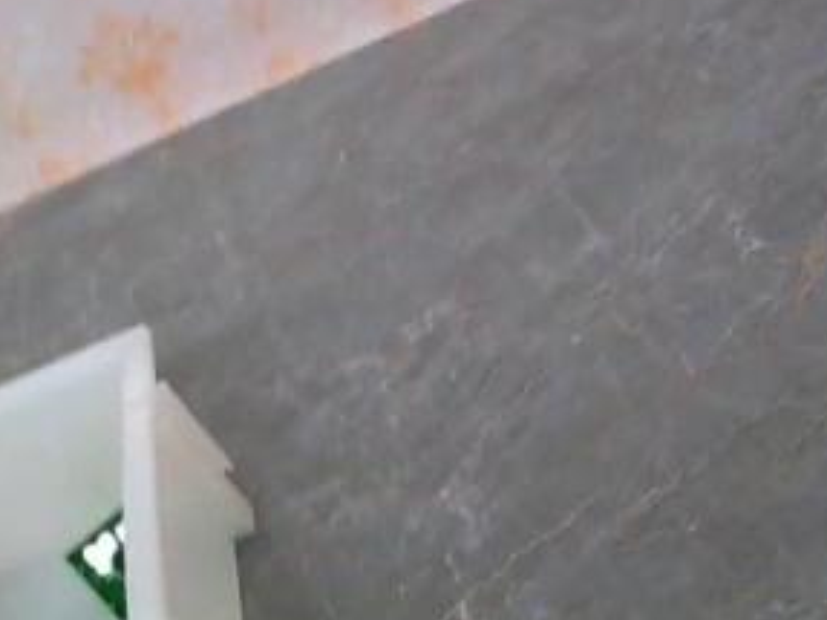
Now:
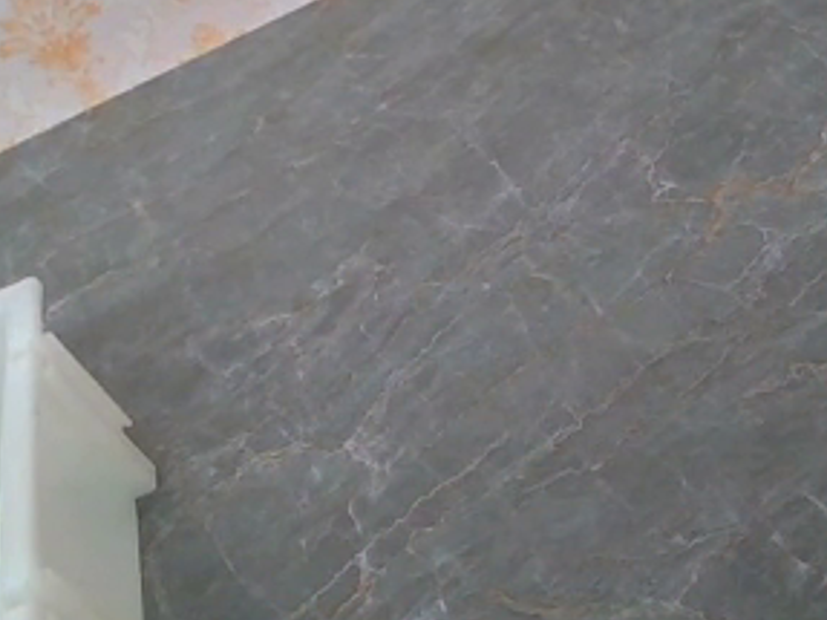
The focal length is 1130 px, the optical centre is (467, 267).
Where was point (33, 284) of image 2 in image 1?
[144, 332]
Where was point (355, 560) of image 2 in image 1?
[455, 611]
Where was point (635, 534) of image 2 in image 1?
[733, 599]
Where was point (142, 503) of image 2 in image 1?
[241, 543]
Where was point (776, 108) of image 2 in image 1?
out of view
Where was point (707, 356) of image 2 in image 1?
[800, 421]
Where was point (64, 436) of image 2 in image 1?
[178, 485]
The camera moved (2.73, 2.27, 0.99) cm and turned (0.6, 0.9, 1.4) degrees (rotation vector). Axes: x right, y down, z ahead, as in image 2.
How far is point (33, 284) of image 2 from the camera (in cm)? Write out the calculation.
Match in image 1: (144, 332)
Lens distortion: small
Without the rotation = (144, 332) rotated by (-0.6, -0.9, -1.4) degrees = (126, 352)
Shift in x = 126 − 33 = 93 px
Pixels from centre = 126 − 467 = -341 px
Depth = (focal length × move right − pixels from centre × move ahead) / shift = (1130 × 2.73 − (-341) × 0.99) / 93 = (3084.9 − (-337.59)) / 93 = 3422.49 / 93 = 36.8 cm
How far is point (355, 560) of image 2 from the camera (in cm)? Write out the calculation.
Match in image 1: (455, 611)
Lens distortion: small
Without the rotation = (455, 611) rotated by (-0.6, -0.9, -1.4) degrees = (446, 624)
Shift in x = 446 − 355 = 91 px
Pixels from centre = 446 − 467 = -21 px
Depth = (focal length × move right − pixels from centre × move ahead) / shift = (1130 × 2.73 − (-21) × 0.99) / 91 = (3084.9 − (-20.79)) / 91 = 3105.69 / 91 = 34.1 cm
